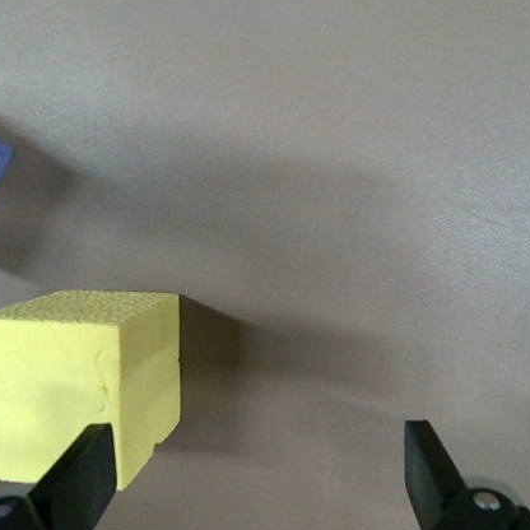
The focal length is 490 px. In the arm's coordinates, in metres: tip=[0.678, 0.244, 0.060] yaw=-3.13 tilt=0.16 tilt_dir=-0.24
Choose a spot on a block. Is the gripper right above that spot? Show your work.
Block: at (65, 359)
Where the gripper would land: (289, 370)
Gap right in the image ≈ -0.072 m
Gap up in the image ≈ 0.021 m
Image right, in the arm's axes = (cos(yaw), sin(yaw)) = (cos(-3.13), sin(-3.13)) = (-1.000, -0.012)
Image up, in the arm's axes = (-sin(yaw), cos(yaw)) = (0.012, -1.000)
Move = gap right · image right + gap up · image up = -0.072 · (-1.000, -0.012) + 0.021 · (0.012, -1.000) = (0.072, -0.020) m
Target = tip + move = (0.678, 0.244) + (0.072, -0.020) = (0.750, 0.224) m
Distance to move = √(0.072² + (-0.020)²) = 0.075 m
Lined up (within 0.02 m)? 0.075 ≥ 0.02, so no
